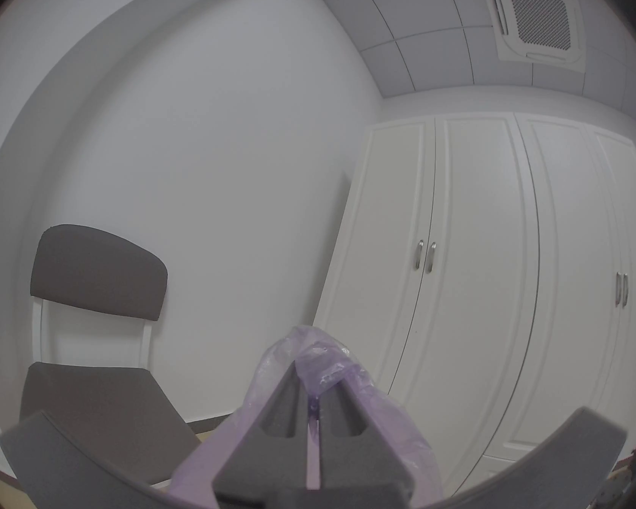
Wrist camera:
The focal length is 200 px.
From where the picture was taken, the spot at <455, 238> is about 614 mm away.
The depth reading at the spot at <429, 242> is 664 mm.
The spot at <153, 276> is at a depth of 455 mm.
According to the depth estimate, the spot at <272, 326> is 925 mm from the camera.
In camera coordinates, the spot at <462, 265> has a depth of 577 mm.
